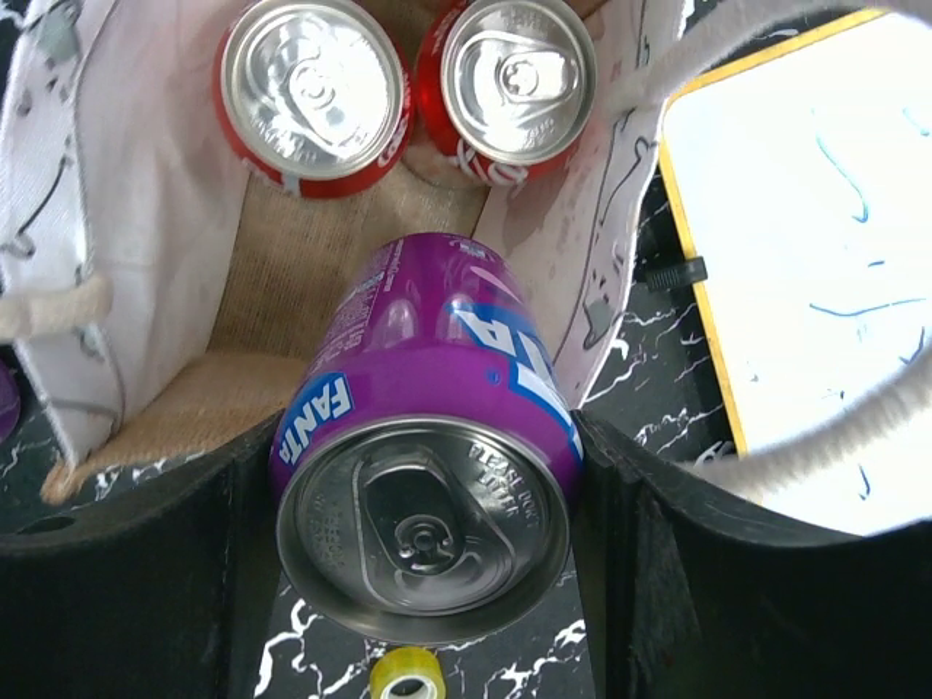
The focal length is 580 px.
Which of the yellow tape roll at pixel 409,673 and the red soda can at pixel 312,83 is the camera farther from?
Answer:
the yellow tape roll
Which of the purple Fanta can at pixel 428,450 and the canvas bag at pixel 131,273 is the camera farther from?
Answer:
the canvas bag
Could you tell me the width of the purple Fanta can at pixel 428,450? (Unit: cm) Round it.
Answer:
~6 centimetres
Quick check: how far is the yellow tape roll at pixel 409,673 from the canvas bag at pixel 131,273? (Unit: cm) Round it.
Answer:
~29 centimetres
